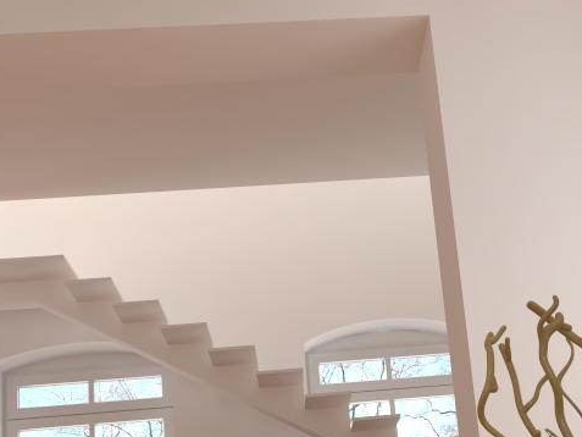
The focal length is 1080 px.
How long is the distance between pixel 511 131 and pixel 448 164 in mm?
305

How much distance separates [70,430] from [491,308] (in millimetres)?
6722

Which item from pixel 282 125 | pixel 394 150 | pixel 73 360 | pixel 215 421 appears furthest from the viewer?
pixel 73 360

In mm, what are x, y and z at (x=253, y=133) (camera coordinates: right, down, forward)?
(-218, -498, 6520)

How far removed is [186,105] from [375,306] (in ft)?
9.04

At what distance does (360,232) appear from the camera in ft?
27.7

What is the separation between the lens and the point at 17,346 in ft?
26.8

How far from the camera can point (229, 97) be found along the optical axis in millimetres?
6064

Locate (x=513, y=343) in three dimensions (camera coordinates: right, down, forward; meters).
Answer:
(0.85, 0.48, 4.09)

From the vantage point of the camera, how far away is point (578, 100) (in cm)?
445

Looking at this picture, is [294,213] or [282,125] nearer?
[282,125]

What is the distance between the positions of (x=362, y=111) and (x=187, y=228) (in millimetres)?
2561

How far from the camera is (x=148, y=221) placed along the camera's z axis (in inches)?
335

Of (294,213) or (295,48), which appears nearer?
(295,48)

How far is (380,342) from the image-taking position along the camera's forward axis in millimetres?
8493

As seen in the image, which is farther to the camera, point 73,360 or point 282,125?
point 73,360

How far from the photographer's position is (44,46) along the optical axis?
4.68m

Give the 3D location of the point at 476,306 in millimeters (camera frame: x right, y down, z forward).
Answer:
(718, 341, 4139)

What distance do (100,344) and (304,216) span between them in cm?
183

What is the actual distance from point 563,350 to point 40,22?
2.48 m

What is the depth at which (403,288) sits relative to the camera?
8.28 m

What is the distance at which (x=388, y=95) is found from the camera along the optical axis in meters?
6.16

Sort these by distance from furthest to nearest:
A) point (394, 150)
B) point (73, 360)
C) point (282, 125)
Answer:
point (73, 360) → point (394, 150) → point (282, 125)
